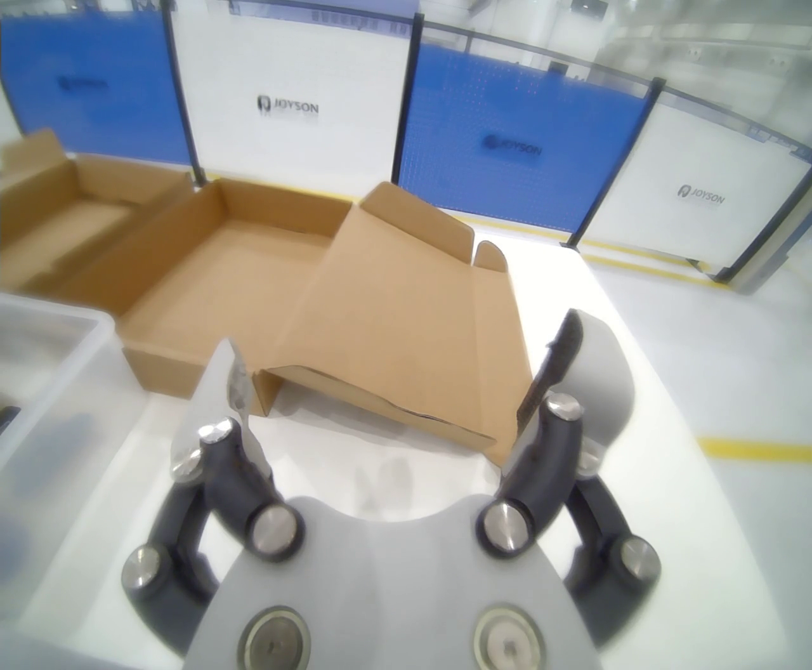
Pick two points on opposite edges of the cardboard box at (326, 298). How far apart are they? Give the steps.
Actual span ≈ 48.8 cm
Edges: (105, 252), (522, 339)
Apparent span = √((522 − 105)² + (339 − 252)²) = 426 px
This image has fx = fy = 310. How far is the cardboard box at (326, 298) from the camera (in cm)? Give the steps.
Depth = focal length × actual span / apparent span = 310 × 48.8 / 426 = 35.5 cm
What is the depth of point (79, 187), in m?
0.466
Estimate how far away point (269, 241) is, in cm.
46.7
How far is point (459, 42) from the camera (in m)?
1.712
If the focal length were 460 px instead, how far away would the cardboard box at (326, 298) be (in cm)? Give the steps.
Depth = focal length × actual span / apparent span = 460 × 48.8 / 426 = 52.7 cm
